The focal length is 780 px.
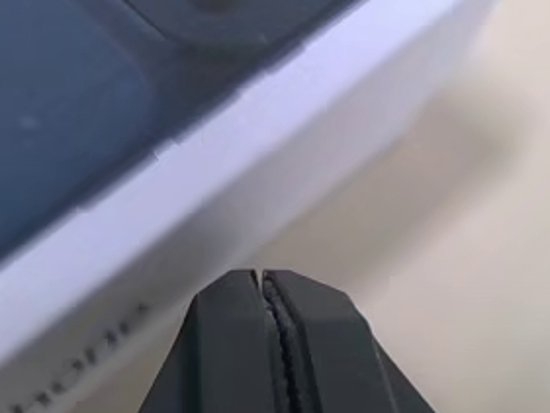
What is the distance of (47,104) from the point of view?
3.76 inches

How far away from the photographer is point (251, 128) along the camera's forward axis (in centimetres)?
9.8

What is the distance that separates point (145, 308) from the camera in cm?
10.0

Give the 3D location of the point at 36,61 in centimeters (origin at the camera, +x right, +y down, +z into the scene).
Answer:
(-3.1, -1.9, 9.9)

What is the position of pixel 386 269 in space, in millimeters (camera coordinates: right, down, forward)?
(20, 12, 143)

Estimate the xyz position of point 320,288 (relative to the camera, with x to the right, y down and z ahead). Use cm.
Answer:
(0.5, 0.9, 8.2)

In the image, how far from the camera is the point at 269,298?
0.082 metres

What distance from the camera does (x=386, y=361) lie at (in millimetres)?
74

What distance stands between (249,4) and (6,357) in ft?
0.190

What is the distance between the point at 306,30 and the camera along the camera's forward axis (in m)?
0.107

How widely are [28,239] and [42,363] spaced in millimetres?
14

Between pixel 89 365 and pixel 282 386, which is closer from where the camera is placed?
pixel 282 386

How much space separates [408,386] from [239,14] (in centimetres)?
5.7

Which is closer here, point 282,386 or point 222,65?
point 282,386

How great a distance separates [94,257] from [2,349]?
0.047 ft

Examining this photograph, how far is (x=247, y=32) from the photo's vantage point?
105 millimetres

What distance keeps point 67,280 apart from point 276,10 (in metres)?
0.048

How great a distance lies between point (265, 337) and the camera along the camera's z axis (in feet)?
0.248

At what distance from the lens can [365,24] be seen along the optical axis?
109mm

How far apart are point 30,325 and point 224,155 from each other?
3.1 centimetres
